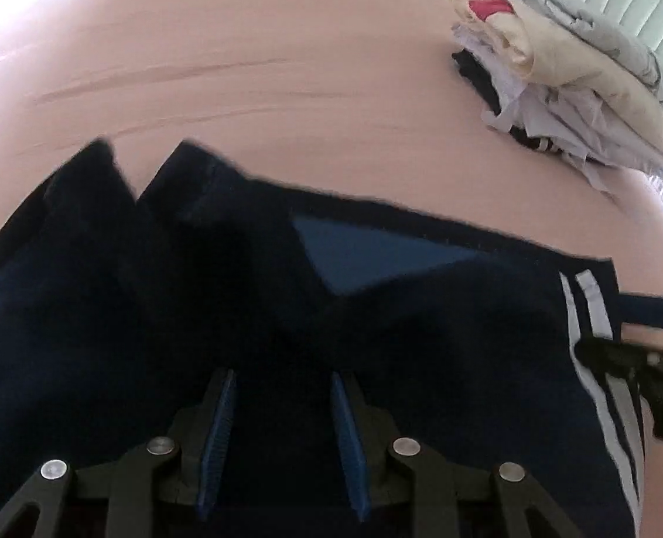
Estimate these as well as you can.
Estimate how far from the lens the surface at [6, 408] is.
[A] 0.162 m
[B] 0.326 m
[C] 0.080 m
C

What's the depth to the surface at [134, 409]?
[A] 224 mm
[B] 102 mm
B

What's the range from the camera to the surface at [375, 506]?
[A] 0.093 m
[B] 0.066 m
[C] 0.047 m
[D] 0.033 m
B

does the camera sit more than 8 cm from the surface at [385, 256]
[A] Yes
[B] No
A

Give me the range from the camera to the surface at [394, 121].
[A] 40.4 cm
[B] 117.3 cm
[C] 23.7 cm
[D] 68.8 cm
C

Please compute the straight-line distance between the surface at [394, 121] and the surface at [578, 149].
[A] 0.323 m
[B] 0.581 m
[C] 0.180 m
C

